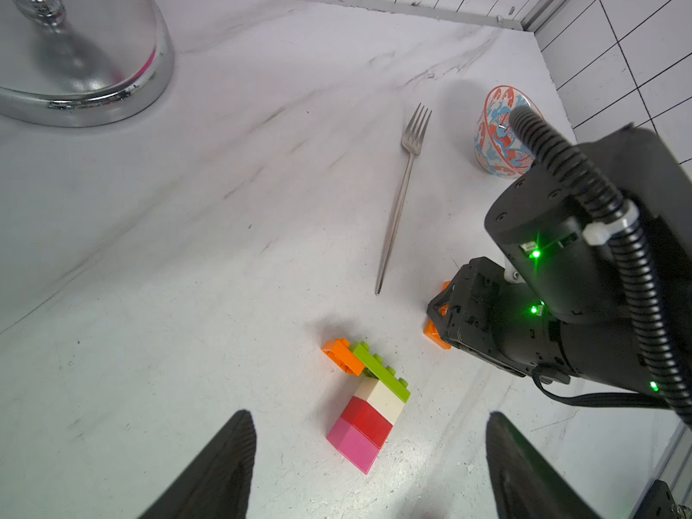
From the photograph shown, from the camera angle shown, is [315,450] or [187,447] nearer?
[187,447]

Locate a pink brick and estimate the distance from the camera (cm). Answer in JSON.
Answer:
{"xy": [354, 442], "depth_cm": 22.4}

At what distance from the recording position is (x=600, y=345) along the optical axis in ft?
0.439

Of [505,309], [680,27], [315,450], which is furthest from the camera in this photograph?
[680,27]

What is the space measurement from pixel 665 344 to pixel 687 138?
55.8cm

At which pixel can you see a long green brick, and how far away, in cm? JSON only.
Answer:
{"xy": [381, 370], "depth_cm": 24.3}

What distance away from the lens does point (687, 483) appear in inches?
15.43

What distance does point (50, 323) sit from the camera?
0.684 feet

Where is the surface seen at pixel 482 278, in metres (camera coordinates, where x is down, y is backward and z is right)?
(0.014, -0.213, 0.105)

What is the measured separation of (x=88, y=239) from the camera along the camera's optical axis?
225 millimetres

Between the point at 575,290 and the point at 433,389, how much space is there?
0.207 meters

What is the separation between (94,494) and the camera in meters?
0.196

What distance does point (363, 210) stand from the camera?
307mm

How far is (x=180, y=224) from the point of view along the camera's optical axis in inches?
9.71

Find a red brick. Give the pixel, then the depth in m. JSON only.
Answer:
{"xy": [369, 421], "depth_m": 0.231}

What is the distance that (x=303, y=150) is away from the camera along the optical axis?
29.9cm

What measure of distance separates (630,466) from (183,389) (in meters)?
0.559

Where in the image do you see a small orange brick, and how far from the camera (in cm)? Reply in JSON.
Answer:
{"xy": [342, 354], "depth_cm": 23.6}

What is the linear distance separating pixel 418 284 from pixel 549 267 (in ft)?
0.642

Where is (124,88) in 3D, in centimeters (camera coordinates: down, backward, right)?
(-12.1, -23.9, -16.6)

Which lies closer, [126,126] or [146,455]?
[146,455]

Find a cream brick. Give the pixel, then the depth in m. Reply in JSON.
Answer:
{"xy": [382, 398], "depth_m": 0.239}
